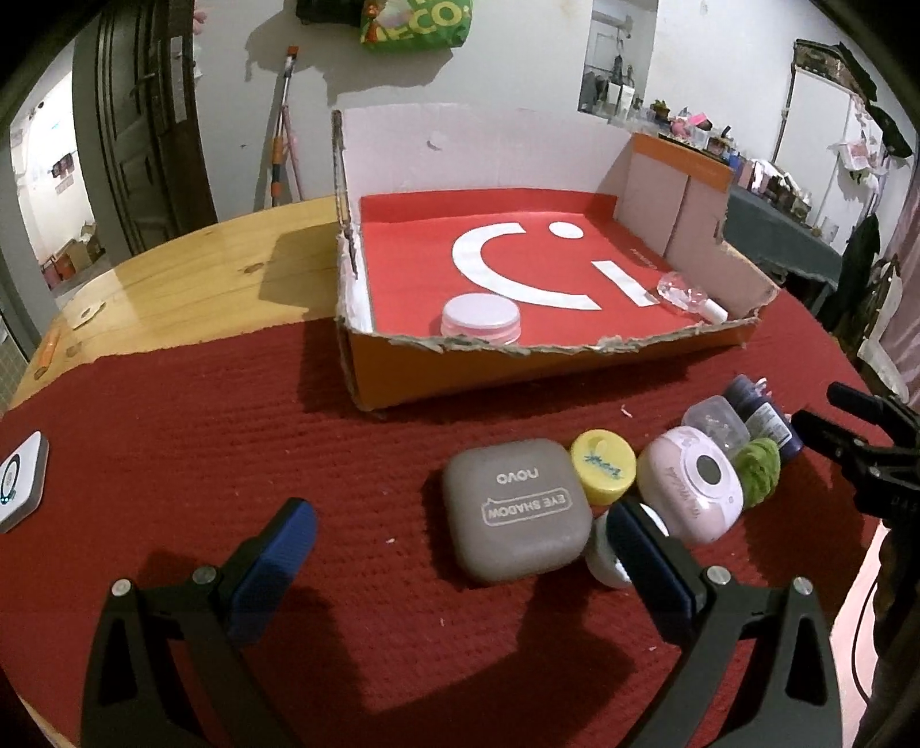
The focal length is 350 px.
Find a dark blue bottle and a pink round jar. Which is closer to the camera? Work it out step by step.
Dark blue bottle: pixel (762, 412), depth ≈ 13.2 cm
Pink round jar: pixel (480, 320), depth ≈ 16.1 cm
Depths: 13.2 < 16.1
Answer: dark blue bottle
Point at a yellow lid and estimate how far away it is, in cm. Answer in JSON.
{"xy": [604, 464], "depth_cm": 12.6}
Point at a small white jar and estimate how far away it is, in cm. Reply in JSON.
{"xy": [601, 561], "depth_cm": 10.3}
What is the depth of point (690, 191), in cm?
21.3
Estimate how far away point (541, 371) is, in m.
0.14
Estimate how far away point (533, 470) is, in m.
0.12
